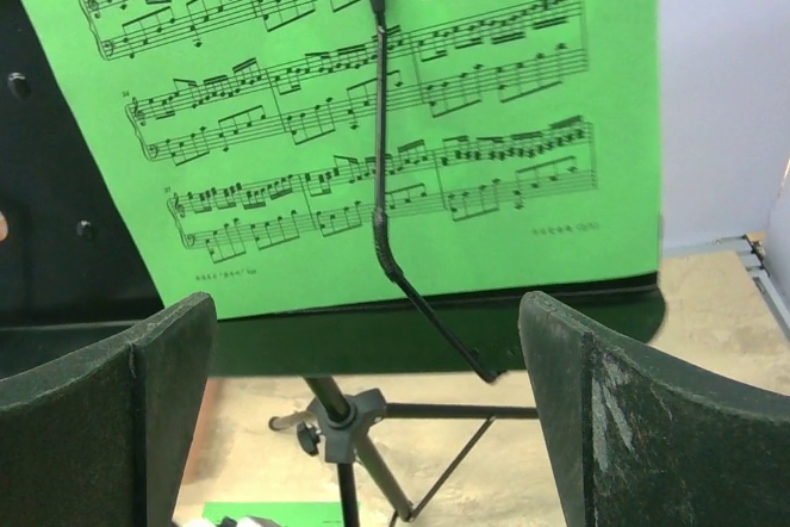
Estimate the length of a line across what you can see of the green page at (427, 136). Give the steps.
True size ≈ 21.0 cm
Edges: (85, 136), (659, 136)
Size in pixels = 659 - 85 = 574 px
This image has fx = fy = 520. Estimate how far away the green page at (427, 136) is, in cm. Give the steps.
Distance = focal length * true size / size in pixels = 520 * 21.0 / 574 = 19.0 cm
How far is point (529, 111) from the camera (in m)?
0.170
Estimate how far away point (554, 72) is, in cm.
16.3
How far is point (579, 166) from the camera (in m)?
0.175
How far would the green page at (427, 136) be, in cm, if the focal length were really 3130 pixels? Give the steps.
Distance = focal length * true size / size in pixels = 3130 * 21.0 / 574 = 114.5 cm
